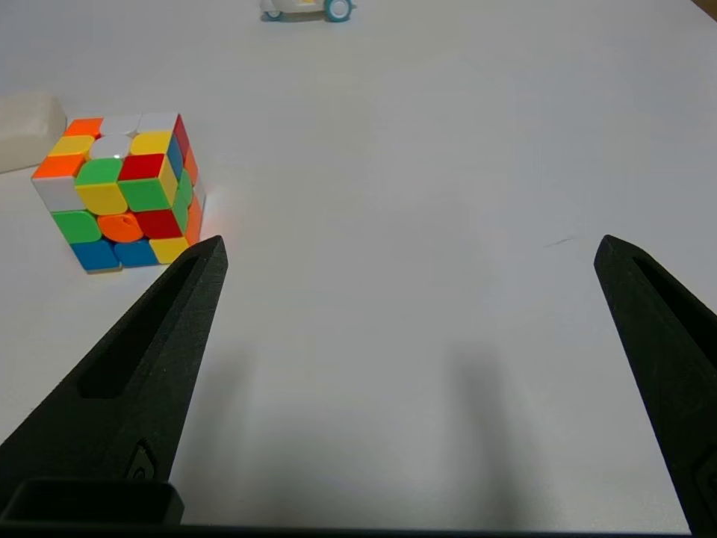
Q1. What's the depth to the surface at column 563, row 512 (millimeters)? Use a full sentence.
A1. The estimated depth of the surface at column 563, row 512 from the camera is 168 millimeters.

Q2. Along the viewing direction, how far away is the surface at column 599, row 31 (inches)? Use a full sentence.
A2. The z-distance from the camera to the surface at column 599, row 31 is 17.3 inches.

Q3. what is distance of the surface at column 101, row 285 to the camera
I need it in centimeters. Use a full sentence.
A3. Measured from the camera, the surface at column 101, row 285 is 25.2 centimeters away.

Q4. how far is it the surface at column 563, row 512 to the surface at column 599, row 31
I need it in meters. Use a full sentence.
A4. Measured in 3D, the distance from the surface at column 563, row 512 to the surface at column 599, row 31 is 0.436 meters.

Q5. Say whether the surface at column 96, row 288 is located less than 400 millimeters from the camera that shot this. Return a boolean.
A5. True

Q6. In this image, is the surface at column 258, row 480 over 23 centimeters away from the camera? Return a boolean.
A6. False

